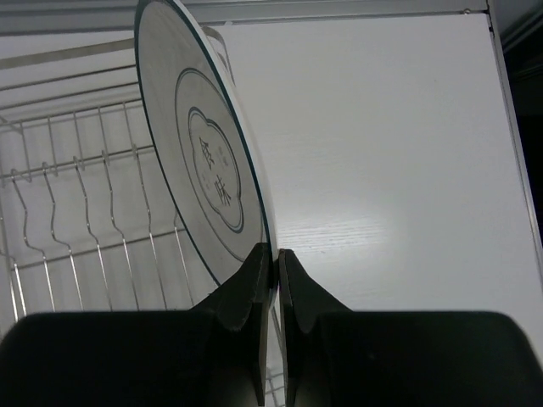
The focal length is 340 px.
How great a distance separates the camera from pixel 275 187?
0.43 meters

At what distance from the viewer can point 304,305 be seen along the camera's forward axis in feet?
0.27

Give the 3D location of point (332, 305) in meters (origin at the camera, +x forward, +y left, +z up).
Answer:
(0.084, -0.014, -0.025)

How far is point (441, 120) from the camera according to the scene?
472mm

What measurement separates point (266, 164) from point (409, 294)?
0.827 ft

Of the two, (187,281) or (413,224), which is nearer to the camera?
(187,281)

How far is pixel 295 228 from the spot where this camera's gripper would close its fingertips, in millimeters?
283

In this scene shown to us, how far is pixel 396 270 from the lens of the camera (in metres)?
0.44

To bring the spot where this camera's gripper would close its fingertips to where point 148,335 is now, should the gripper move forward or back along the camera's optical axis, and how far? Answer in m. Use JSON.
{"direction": "back", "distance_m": 0.117}

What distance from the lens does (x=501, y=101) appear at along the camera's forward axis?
487 mm

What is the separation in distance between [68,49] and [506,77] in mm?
621

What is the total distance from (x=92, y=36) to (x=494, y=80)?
571 millimetres

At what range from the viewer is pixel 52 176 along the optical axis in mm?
407

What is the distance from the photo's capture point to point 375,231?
44.1cm

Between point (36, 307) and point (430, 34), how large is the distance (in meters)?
0.64

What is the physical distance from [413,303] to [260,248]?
0.36 meters

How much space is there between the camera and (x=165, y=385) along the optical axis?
0.103 ft

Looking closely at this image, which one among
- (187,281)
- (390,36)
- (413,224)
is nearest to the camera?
(187,281)

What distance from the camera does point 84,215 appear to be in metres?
0.41

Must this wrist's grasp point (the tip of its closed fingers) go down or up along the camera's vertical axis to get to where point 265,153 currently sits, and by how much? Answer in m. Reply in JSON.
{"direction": "up", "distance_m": 0.092}

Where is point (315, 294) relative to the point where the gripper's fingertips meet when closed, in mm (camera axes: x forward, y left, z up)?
(-57, -13, -2)

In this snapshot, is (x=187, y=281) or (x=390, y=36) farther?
(x=390, y=36)

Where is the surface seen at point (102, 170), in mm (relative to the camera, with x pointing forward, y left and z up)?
(414, 219, 46)

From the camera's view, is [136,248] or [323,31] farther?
[323,31]

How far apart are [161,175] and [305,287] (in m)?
0.36

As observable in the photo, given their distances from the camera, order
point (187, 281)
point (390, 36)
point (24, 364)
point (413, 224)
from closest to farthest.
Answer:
1. point (24, 364)
2. point (187, 281)
3. point (413, 224)
4. point (390, 36)

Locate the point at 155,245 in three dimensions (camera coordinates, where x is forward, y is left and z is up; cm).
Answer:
(40.9, 15.0, -4.7)
